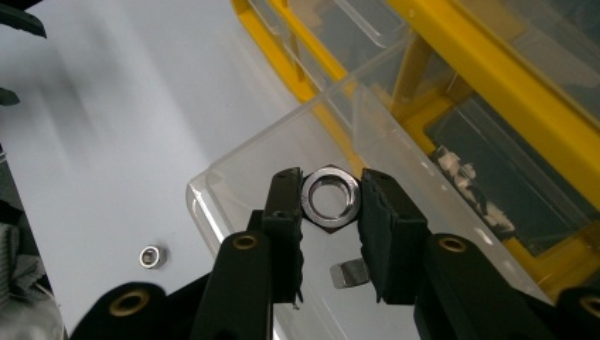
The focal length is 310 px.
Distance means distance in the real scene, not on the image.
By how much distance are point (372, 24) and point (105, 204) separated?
13.05 inches

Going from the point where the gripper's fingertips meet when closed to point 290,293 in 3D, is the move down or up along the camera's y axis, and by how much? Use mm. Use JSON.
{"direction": "down", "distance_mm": 25}

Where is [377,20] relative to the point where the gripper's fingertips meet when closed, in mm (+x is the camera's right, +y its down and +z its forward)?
(23, -68, 13)

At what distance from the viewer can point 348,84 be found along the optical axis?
116mm

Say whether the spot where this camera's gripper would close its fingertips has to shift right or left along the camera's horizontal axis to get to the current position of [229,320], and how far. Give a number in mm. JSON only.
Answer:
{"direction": "left", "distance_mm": 20}

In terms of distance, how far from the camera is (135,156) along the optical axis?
346mm

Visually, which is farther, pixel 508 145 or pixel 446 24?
pixel 508 145

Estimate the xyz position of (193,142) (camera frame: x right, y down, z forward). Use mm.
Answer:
(-118, -31, 342)

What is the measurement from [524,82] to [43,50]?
1.801 feet

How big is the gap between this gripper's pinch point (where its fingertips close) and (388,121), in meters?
0.034

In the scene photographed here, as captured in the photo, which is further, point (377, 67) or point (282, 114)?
point (282, 114)

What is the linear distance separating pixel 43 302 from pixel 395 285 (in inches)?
20.46

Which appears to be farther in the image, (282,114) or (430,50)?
(282,114)

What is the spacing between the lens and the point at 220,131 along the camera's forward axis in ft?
1.121

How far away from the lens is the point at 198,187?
10.8 centimetres

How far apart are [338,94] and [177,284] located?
0.854ft

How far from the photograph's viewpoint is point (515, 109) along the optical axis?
0.091 m

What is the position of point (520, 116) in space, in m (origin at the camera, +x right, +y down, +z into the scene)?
(0.066, -0.016, 0.091)

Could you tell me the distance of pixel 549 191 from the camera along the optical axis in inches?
6.76

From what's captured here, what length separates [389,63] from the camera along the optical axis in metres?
0.124

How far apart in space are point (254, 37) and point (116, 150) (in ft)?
0.670

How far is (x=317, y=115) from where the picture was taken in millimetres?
122

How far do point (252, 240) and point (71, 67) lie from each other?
1.526 feet

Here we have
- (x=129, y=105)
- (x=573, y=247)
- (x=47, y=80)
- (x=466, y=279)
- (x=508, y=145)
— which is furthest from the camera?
(x=47, y=80)

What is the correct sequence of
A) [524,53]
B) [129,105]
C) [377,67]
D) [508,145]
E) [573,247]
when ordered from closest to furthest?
1. [524,53]
2. [377,67]
3. [573,247]
4. [508,145]
5. [129,105]

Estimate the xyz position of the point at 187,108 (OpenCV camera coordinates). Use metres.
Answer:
(-0.131, -0.072, 0.358)

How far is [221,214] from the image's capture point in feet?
0.359
